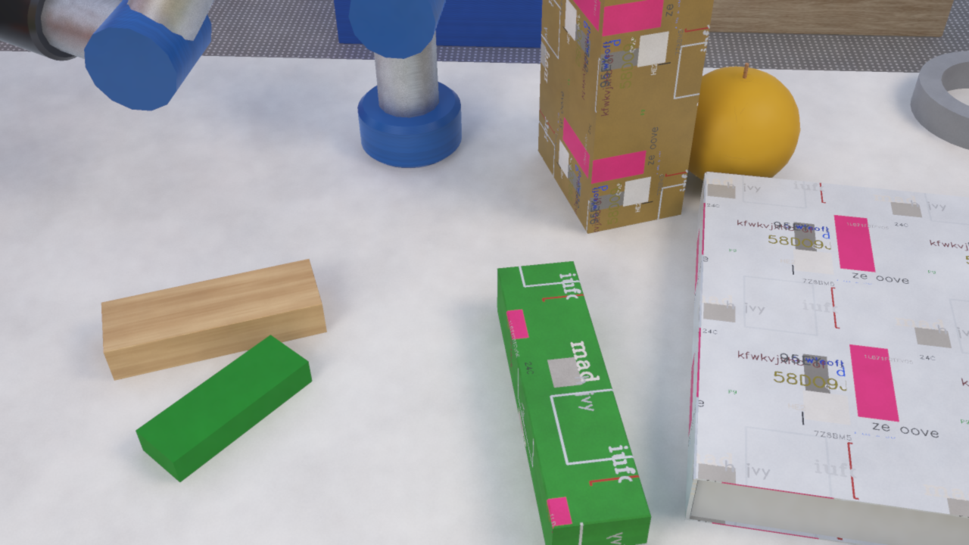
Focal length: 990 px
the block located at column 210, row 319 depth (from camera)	22.1 inches
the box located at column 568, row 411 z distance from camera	19.3 inches
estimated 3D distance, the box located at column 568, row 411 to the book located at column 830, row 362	5.6 inches
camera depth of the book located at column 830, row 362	20.3 inches
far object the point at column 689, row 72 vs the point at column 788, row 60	the point at column 788, row 60
